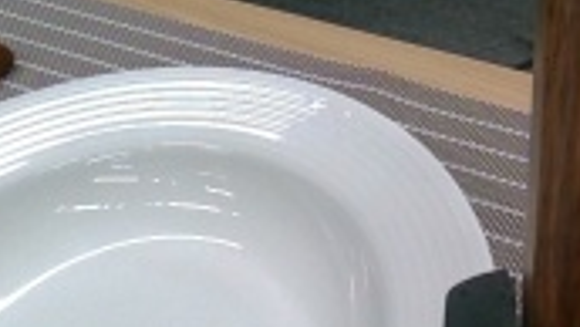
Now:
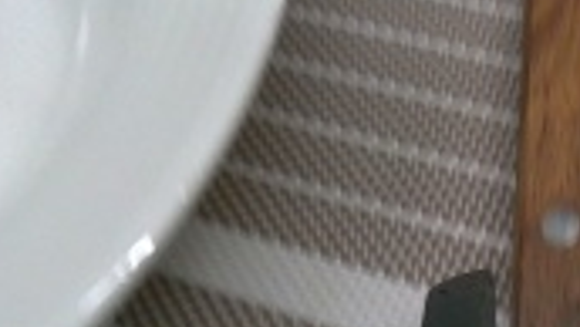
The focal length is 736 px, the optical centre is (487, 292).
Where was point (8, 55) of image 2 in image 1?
out of view
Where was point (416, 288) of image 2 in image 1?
out of view
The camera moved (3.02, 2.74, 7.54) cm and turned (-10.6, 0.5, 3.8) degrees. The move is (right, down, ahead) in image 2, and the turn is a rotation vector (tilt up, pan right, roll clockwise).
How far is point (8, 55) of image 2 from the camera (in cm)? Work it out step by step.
Match in image 1: out of view, so can't triangulate
Estimated depth ≈ 13.9 cm
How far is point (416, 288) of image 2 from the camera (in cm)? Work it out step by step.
Match in image 1: out of view, so can't triangulate
Estimated depth ≈ 12.2 cm
